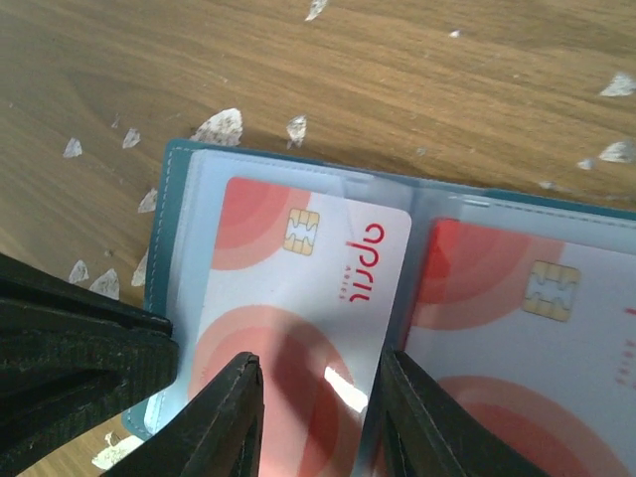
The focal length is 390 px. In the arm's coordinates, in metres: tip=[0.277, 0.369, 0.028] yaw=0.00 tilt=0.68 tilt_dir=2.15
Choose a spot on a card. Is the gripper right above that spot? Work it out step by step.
Card: at (305, 267)
Where the gripper would land: (323, 372)
Gap right in the image ~ -0.004 m
Gap up in the image ~ 0.026 m
Image right, in the arm's axes = (cos(yaw), sin(yaw)) = (cos(0.00), sin(0.00)) = (1.000, 0.000)
Image up, in the arm's axes = (-sin(yaw), cos(yaw)) = (0.000, 1.000)
Move = gap right * image right + gap up * image up = -0.004 * (1.000, 0.000) + 0.026 * (0.000, 1.000) = (-0.004, 0.026) m
Target = tip + move = (0.277, 0.369) + (-0.004, 0.026) = (0.273, 0.395) m
Length of the move = sqrt((-0.004)**2 + 0.026**2) = 0.026 m
Lined up (within 0.02 m)? 0.026 >= 0.02, so no
